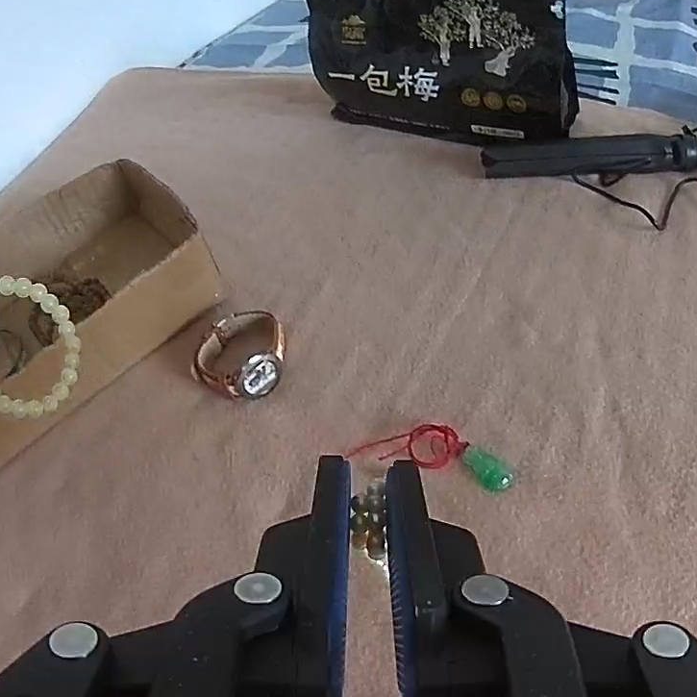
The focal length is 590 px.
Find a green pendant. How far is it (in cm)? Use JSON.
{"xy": [488, 469], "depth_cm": 29.6}
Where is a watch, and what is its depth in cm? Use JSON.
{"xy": [244, 366], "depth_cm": 34.2}
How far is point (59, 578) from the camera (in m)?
0.288
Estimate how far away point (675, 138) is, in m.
0.431
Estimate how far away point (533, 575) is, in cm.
25.6
